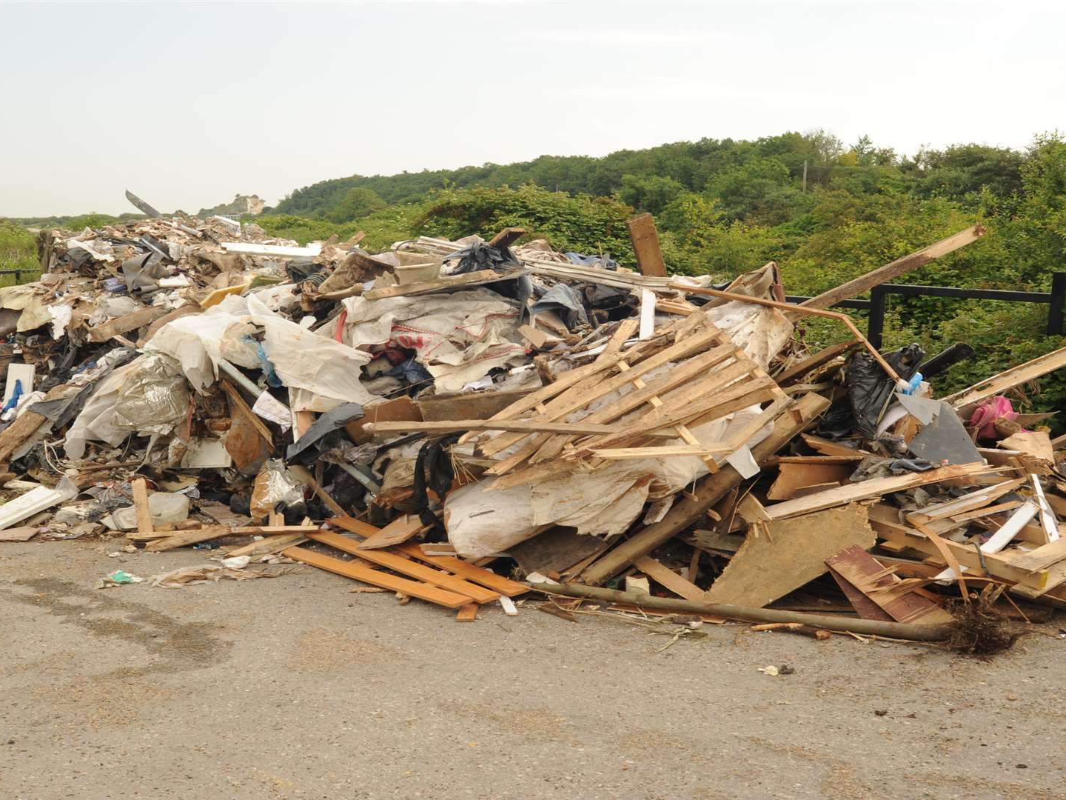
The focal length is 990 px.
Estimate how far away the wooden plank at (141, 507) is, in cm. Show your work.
Opposite edges: (138, 478), (146, 537)
Actual span ~ 39.5 cm
Apparent span = sqrt((146 - 138)**2 + (537 - 478)**2) = 60 px
Distance from the camera = focal length * actual span / apparent span = 990 * 39.5 / 60 = 651.8 cm
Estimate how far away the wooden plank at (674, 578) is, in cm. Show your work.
Opposite edges: (638, 559), (702, 599)
Actual span ~ 40.6 cm
Apparent span = sqrt((702 - 638)**2 + (599 - 559)**2) = 75 px
Distance from the camera = focal length * actual span / apparent span = 990 * 40.6 / 75 = 535.9 cm
